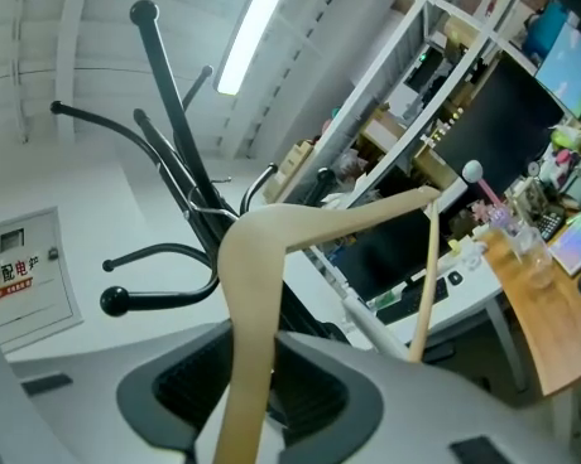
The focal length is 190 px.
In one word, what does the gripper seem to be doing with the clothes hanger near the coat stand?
Hanging
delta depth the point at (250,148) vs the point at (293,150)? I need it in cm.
103 cm
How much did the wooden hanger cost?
The photo can't tell
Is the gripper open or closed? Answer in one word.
Closed
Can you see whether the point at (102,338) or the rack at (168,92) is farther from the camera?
the point at (102,338)
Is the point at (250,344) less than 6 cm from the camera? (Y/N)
N
